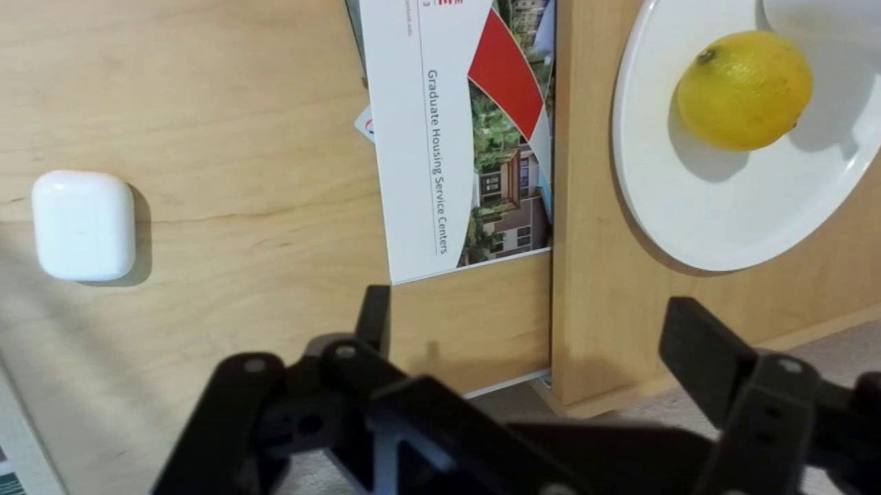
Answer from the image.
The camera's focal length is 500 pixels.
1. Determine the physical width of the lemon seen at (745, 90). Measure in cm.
roughly 7.0 centimetres
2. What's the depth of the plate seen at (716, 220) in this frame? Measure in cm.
It's 38.6 centimetres away.
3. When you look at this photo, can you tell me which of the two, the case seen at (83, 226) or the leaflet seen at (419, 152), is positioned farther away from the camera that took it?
It's the leaflet.
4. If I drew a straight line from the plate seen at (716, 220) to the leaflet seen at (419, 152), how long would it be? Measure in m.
Just about 0.234 metres.
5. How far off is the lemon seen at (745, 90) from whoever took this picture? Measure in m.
It's 0.291 metres away.
